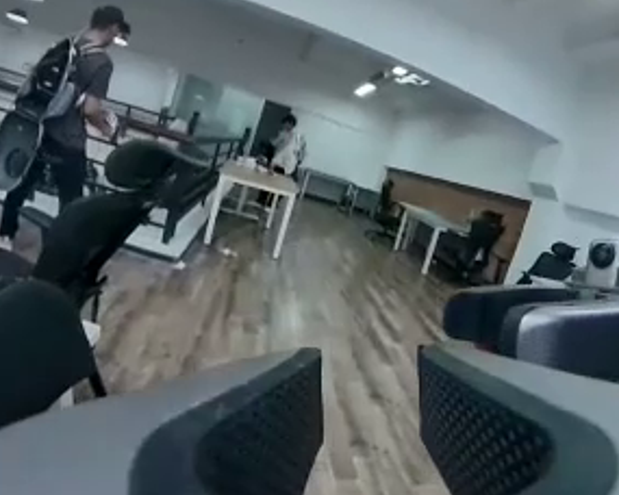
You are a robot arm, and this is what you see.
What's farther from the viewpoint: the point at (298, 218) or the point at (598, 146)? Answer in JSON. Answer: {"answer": "point at (298, 218)"}
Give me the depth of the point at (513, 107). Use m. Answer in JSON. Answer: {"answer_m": 2.51}
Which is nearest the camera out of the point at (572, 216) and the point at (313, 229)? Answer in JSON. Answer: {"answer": "point at (572, 216)"}
